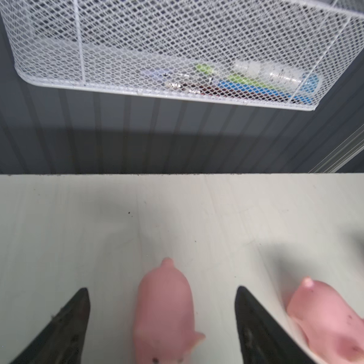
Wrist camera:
(1) how to center the jaws on the smooth pink pig near (x=163, y=318)? left or right, up or down, how much
(Unit: mm)
Solution: Right: 2 mm / down: 7 mm.
